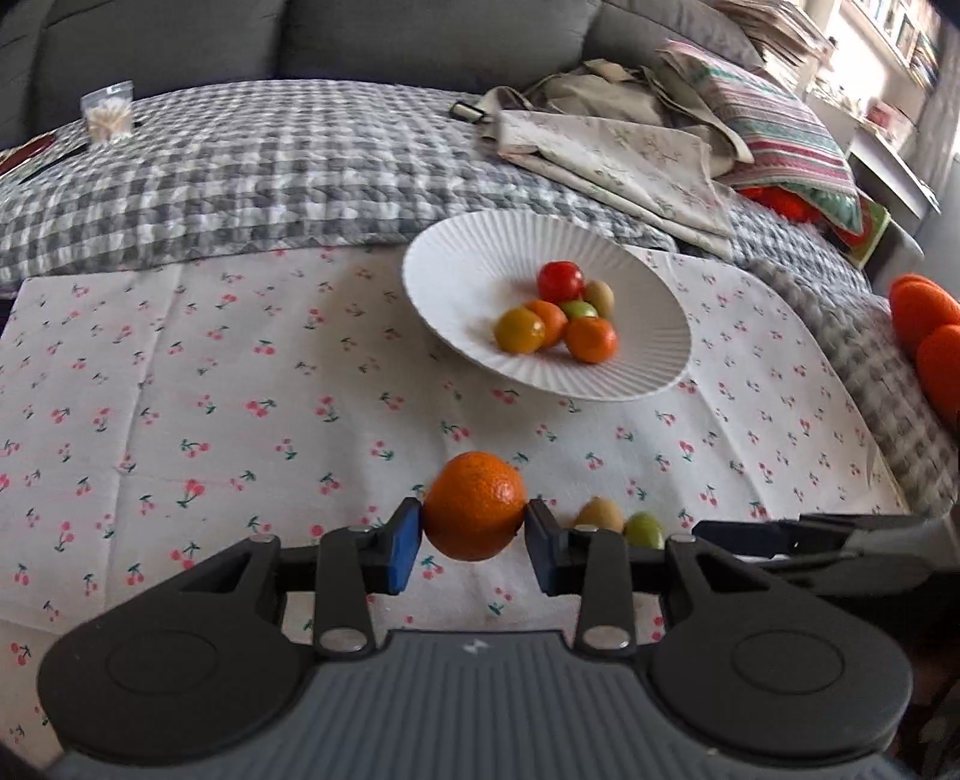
viewer distance to the cherry-print cloth near 181,410 - 22.9 cm
the orange near 474,504 grasp width - 3.0 cm
the grey checked quilt near 255,166 distance from the white ribbed plate near 471,266 - 21.8 cm
the grey checked quilt near 255,166-the striped pillow near 798,158 closer to camera - the grey checked quilt
proximity winner the white ribbed plate near 471,266 vs the orange near 474,504 - the orange
